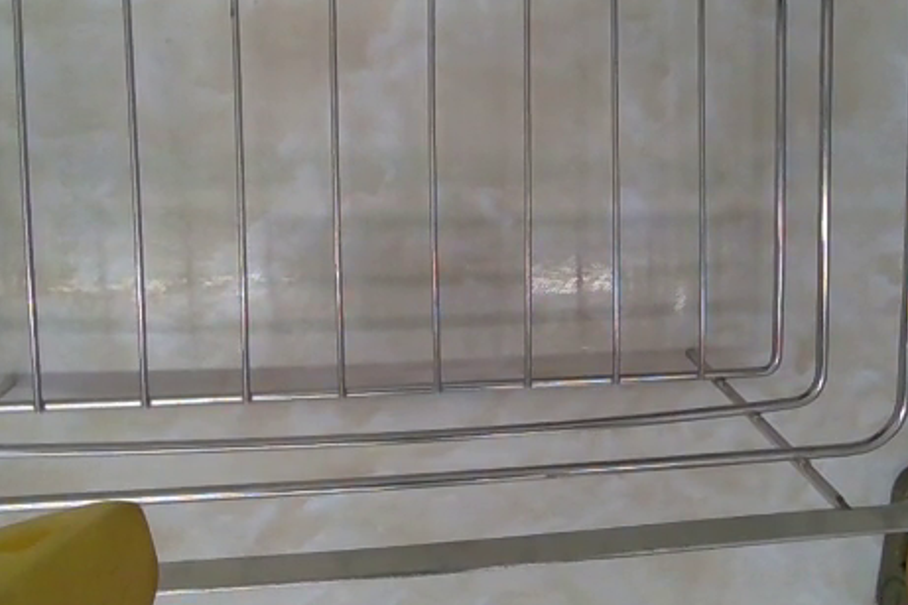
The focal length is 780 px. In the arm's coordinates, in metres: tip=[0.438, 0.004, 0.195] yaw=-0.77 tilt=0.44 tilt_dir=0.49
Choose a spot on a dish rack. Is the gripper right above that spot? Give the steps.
Dish rack: pixel (26, 389)
Where the gripper would land: (452, 333)
Gap right in the image ≈ -0.140 m
Gap up in the image ≈ -0.015 m
Image right, in the arm's axes = (cos(yaw), sin(yaw)) = (cos(-0.77), sin(-0.77)) = (0.718, -0.696)
Image up, in the arm's axes = (-sin(yaw), cos(yaw)) = (0.696, 0.718)
Move = gap right × image right + gap up × image up = -0.140 × (0.718, -0.696) + (-0.015) × (0.696, 0.718) = (-0.111, 0.087) m
Goal = tip + move = (0.438, 0.004) + (-0.111, 0.087) = (0.327, 0.091) m
Distance to move = √((-0.111)² + 0.087²) = 0.141 m
Lined up (within 0.02 m)? 0.141 ≥ 0.02, so no
